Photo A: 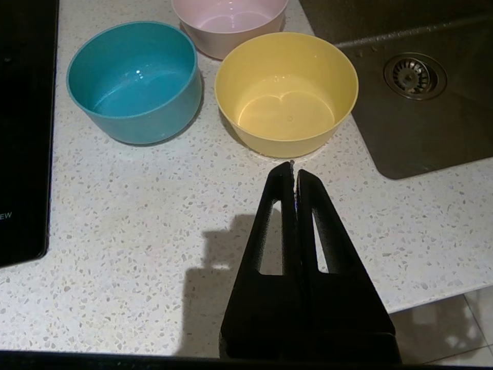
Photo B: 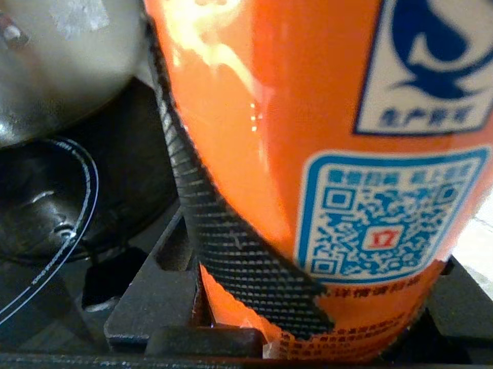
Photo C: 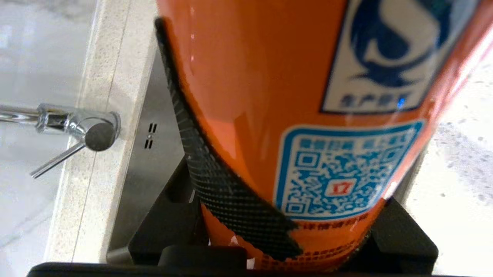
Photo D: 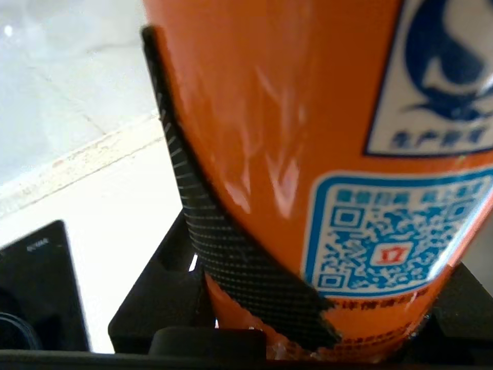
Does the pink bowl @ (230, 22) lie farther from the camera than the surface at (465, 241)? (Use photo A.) yes
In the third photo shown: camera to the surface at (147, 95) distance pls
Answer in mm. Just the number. 426
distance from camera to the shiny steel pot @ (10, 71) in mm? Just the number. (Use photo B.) 221
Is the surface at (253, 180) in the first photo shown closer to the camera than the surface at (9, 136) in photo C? yes
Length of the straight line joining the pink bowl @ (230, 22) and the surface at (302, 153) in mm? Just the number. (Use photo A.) 201
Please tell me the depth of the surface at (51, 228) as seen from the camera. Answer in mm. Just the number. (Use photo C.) 470
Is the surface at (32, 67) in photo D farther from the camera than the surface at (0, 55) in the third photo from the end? yes
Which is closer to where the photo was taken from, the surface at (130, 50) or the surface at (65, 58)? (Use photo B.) surface at (65, 58)
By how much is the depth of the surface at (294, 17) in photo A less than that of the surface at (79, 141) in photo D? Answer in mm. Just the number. 135
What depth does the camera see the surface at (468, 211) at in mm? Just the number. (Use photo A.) 255
